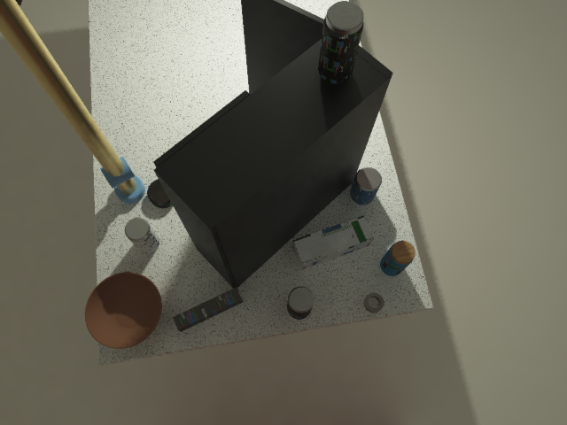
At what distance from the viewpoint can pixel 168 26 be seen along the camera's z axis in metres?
1.640

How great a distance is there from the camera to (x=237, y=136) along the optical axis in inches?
35.82

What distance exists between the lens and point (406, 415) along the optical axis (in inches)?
75.21

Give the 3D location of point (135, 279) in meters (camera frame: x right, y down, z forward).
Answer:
(-0.395, 0.179, 1.289)

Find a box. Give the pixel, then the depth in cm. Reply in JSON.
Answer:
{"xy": [207, 309], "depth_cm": 126.3}

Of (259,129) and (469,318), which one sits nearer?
(259,129)

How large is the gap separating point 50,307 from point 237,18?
55.46 inches

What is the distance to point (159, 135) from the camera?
1490 millimetres

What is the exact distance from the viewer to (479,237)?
2179 mm

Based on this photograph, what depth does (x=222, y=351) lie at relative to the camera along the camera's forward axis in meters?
1.987

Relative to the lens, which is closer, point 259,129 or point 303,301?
point 259,129

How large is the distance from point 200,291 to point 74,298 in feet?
3.285

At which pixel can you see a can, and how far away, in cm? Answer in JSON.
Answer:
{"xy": [142, 235], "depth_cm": 124.7}

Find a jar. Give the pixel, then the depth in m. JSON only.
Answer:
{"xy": [340, 41], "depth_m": 0.836}

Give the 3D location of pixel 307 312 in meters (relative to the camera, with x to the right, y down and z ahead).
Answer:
(0.061, 0.250, 1.207)

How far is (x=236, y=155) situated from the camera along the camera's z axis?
89.6 centimetres

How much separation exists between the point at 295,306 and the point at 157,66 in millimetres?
926

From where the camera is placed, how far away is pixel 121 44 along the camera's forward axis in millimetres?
1610

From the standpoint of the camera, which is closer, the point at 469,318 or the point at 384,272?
the point at 384,272

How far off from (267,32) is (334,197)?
1.639ft
